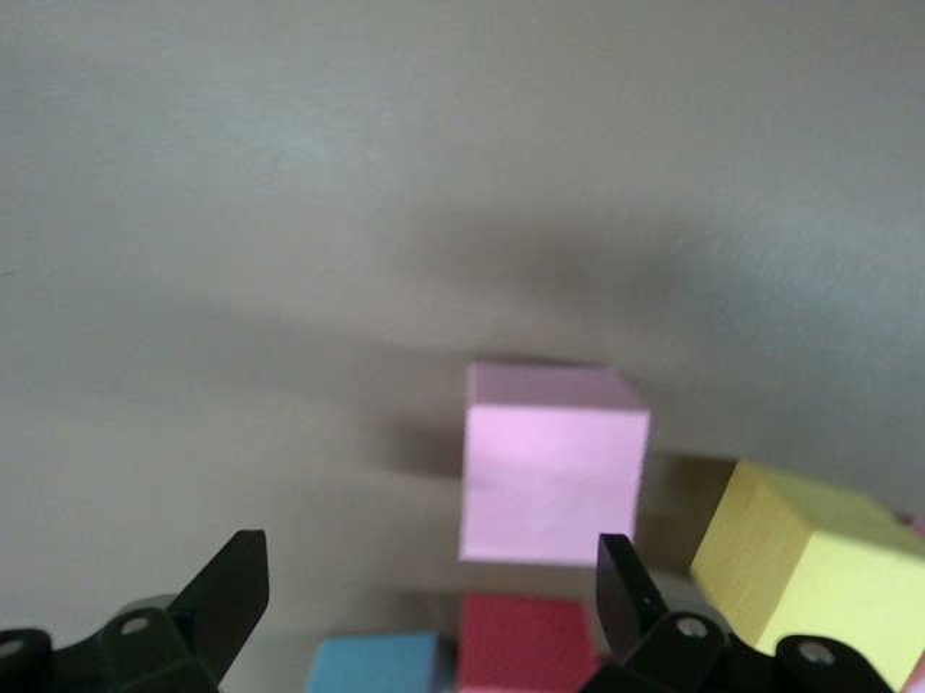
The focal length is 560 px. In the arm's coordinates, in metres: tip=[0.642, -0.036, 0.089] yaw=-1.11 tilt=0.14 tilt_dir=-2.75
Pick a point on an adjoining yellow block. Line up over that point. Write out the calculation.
Adjoining yellow block: pixel (807, 556)
Going straight down, the gripper lands at: (446, 440)
Error right in the picture ≈ 0.135 m
Error up in the picture ≈ -0.023 m
Picture right, in the arm's axes = (cos(yaw), sin(yaw)) = (cos(-1.11), sin(-1.11)) = (0.445, -0.896)
Picture up, in the arm's axes = (-sin(yaw), cos(yaw)) = (0.896, 0.445)
Move = error right × picture right + error up × picture up = 0.135 × (0.445, -0.896) + (-0.023) × (0.896, 0.445) = (0.039, -0.131) m
New position = tip + move = (0.642, -0.036) + (0.039, -0.131) = (0.681, -0.167) m
Distance to move = √(0.039² + (-0.131)²) = 0.137 m
Already lined up (within 0.02 m)? 0.137 ≥ 0.02, so no
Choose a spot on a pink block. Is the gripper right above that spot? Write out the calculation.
Pink block: pixel (557, 433)
Going straight down, the gripper lands at: (446, 440)
Error right in the picture ≈ 0.041 m
Error up in the picture ≈ 0.027 m
Picture right, in the arm's axes = (cos(yaw), sin(yaw)) = (cos(-1.11), sin(-1.11)) = (0.445, -0.896)
Picture up, in the arm's axes = (-sin(yaw), cos(yaw)) = (0.896, 0.445)
Move = error right × picture right + error up × picture up = 0.041 × (0.445, -0.896) + 0.027 × (0.896, 0.445) = (0.042, -0.025) m
New position = tip + move = (0.642, -0.036) + (0.042, -0.025) = (0.684, -0.061) m
Distance to move = √(0.042² + (-0.025)²) = 0.049 m
Lined up (within 0.02 m)? 0.049 ≥ 0.02, so no
